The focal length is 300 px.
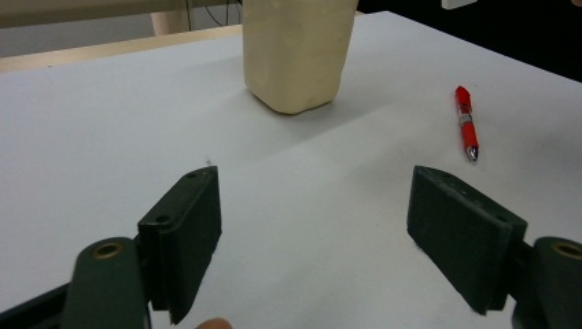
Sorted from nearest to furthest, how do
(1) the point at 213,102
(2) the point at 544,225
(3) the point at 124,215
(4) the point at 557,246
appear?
(4) the point at 557,246 → (3) the point at 124,215 → (2) the point at 544,225 → (1) the point at 213,102

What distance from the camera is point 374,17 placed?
0.61 metres

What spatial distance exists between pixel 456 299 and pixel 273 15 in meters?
0.24

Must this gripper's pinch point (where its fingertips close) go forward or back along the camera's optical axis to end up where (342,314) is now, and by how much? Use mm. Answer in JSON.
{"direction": "forward", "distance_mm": 53}

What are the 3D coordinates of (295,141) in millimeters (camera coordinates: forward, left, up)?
(277, -4, 21)

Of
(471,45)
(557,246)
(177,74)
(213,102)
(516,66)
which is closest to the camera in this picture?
(557,246)

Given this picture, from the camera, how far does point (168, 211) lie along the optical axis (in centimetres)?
7.2

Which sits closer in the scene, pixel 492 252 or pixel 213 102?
pixel 492 252

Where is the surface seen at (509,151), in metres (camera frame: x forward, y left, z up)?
(0.298, -0.221, 0.013)

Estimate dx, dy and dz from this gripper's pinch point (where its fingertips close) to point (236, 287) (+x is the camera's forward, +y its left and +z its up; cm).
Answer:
(5.8, 4.1, -6.3)

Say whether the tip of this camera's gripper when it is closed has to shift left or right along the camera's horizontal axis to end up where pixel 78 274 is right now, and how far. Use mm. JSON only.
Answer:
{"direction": "left", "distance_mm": 51}

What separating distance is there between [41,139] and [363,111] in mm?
302

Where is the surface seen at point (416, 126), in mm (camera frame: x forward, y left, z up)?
(317, -134, 41)

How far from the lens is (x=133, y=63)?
0.36 m

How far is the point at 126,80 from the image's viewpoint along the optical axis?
12.99 inches

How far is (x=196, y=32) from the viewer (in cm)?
50.8

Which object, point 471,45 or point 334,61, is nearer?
point 334,61

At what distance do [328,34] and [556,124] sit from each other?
300 mm

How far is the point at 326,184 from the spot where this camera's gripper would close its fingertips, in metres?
0.13

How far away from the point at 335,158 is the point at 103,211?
18.3 cm

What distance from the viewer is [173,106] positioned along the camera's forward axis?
0.990 ft

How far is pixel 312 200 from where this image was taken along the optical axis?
22.6cm

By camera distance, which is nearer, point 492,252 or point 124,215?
point 492,252

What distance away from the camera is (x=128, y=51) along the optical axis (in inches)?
16.57

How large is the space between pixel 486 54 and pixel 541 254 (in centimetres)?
54.1

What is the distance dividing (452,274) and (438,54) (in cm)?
48.7

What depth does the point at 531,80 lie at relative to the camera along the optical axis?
0.43 m
